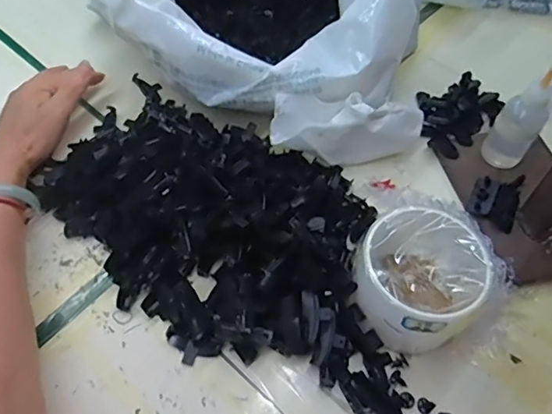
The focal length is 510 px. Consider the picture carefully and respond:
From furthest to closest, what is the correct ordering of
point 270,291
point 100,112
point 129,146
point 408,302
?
point 100,112 → point 129,146 → point 270,291 → point 408,302

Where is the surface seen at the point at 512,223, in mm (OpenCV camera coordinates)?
(199, 13, 448)

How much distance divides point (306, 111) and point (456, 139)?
0.507ft

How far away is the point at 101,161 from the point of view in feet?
1.424

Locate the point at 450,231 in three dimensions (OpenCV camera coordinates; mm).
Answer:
(123, 17, 375)

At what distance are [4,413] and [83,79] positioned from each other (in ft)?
0.940

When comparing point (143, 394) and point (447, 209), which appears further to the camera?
point (447, 209)

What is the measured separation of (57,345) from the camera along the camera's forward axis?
0.386 metres

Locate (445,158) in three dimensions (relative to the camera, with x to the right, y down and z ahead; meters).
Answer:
(0.158, -0.046, 0.493)

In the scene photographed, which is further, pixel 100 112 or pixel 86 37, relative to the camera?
pixel 86 37

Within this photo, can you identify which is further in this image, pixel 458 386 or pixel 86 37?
pixel 86 37

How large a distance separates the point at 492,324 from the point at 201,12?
0.422 m

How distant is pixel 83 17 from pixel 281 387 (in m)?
0.478

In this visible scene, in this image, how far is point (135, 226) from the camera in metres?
0.407

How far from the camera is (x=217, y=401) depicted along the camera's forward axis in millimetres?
371

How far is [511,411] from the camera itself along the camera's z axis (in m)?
0.382

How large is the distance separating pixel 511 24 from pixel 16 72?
0.568m

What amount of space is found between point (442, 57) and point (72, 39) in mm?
427

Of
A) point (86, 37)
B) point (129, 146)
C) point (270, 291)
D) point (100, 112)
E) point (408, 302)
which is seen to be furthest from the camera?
point (86, 37)

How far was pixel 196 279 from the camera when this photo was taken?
42.1cm

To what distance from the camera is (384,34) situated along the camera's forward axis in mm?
439

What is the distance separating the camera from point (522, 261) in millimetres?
433

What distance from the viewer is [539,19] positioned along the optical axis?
2.030 feet
